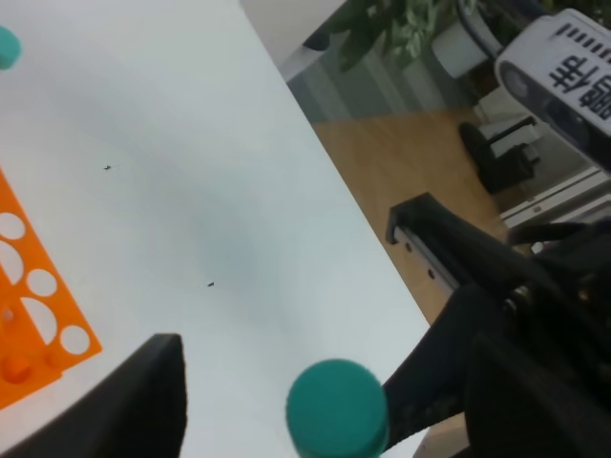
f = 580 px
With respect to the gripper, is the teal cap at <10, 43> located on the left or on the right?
left
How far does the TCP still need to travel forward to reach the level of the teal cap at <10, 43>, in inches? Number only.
8.6
